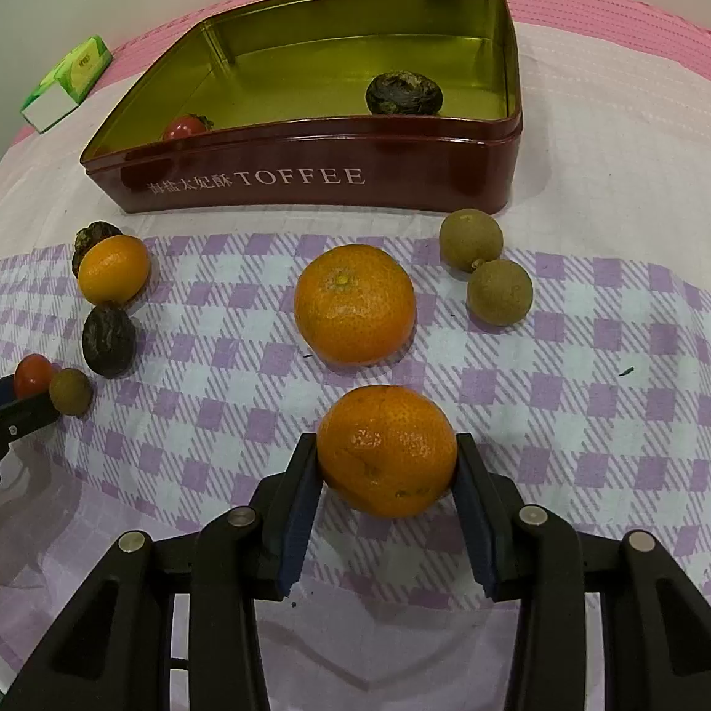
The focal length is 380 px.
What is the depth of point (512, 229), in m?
0.150
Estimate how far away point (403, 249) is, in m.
0.153
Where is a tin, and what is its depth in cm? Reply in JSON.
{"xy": [320, 176], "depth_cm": 14.7}
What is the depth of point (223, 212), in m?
0.175
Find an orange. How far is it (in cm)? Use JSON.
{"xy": [388, 450], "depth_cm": 9.7}
